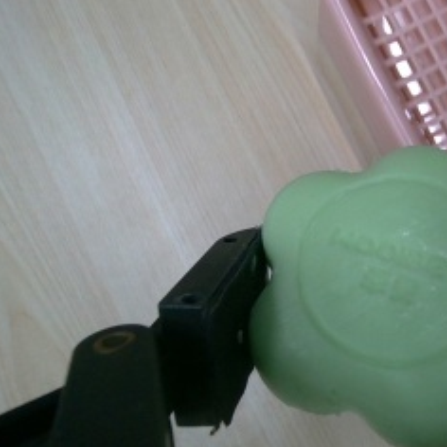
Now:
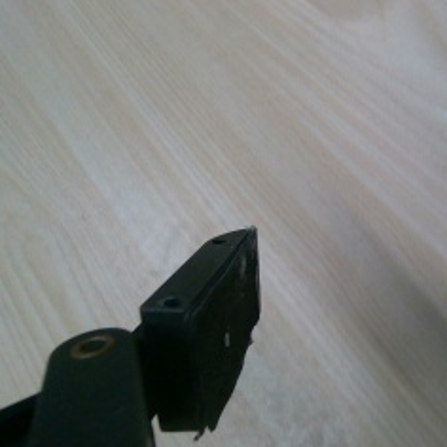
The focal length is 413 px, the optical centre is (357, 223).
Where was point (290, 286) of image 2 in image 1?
out of view
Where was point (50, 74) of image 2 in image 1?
[113, 237]
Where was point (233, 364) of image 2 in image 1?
on the gripper
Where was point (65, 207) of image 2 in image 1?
hidden
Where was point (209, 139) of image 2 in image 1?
hidden
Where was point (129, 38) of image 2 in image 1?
[207, 224]
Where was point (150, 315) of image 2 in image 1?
on the gripper
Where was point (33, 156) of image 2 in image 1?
[85, 327]
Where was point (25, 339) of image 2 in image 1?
out of view
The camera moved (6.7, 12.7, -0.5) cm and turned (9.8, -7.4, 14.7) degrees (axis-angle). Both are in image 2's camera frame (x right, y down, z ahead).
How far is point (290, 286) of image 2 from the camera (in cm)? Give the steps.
Same point in image 1: out of view, so can't triangulate
Depth: about 15.1 cm
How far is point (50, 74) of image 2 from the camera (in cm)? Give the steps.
Same point in image 1: (113, 237)
Lens distortion: small
With the camera's turn undone = (113, 237) rotated by (-9.8, 7.4, -14.7) degrees = (193, 359)
Parallax in y = 359 - 74 = 285 px
Pixels from centre = 359 - 223 = 136 px
Depth = (focal length * move down - pixels from centre * move ahead) / parallax = (413 * 12.7 - 136 * (-0.5)) / 285 = (5245.1 - (-68)) / 285 = 5313.1 / 285 = 18.6 cm
